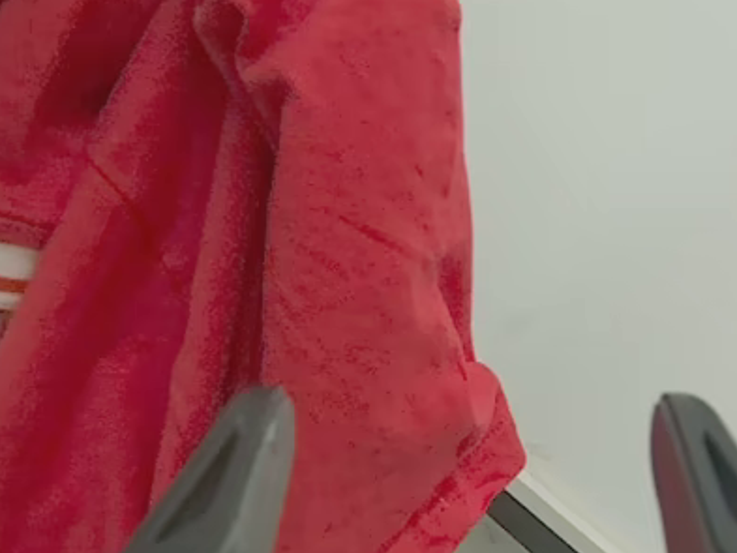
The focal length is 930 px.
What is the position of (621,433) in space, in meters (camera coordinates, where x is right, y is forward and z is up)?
(0.234, 0.831, -0.146)

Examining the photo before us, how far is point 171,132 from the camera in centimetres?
17.8

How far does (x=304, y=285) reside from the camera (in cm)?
15.6

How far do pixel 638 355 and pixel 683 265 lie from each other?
0.310 ft

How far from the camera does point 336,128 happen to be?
158mm

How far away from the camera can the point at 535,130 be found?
879 millimetres

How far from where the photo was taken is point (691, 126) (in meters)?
0.754

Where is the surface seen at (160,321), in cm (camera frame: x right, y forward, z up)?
(-3.9, 17.7, -0.9)

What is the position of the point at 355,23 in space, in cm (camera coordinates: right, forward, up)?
(-0.2, 16.3, 4.3)

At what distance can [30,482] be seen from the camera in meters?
0.176

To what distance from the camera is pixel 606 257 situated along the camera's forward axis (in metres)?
0.826

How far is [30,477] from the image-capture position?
17.6cm

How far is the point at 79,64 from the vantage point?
0.187 meters
